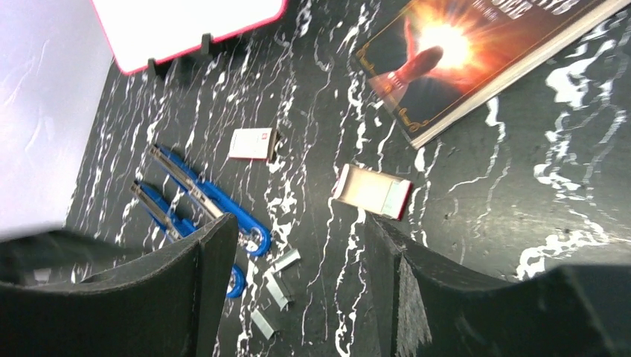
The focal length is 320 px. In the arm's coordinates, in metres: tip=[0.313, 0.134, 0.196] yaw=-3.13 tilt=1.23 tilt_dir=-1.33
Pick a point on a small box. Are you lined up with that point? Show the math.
Small box: at (253, 143)
Where the gripper would land if lowered vertically: (415, 247)
Gap right in the picture ≈ -0.192 m
Gap up in the picture ≈ 0.144 m
Picture right, in the arm's axes = (cos(yaw), sin(yaw)) = (cos(-3.13), sin(-3.13)) = (-1.000, -0.012)
Picture up, in the arm's axes = (-sin(yaw), cos(yaw)) = (0.012, -1.000)
Move = gap right * picture right + gap up * picture up = -0.192 * (-1.000, -0.012) + 0.144 * (0.012, -1.000) = (0.194, -0.142) m
New position = tip + move = (0.313, 0.134) + (0.194, -0.142) = (0.507, -0.008) m
Distance to move = sqrt(0.194^2 + (-0.142)^2) = 0.240 m
Lined up (within 0.02 m)? 0.240 >= 0.02, so no
